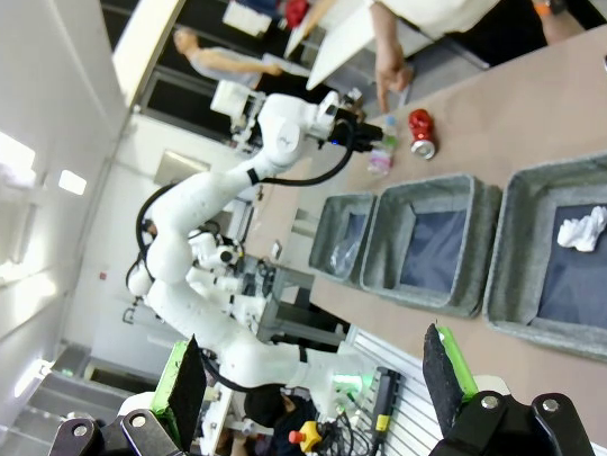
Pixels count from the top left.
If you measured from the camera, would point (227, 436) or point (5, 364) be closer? point (227, 436)
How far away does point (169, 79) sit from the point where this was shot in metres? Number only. 5.7
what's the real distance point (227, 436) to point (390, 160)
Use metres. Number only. 1.7
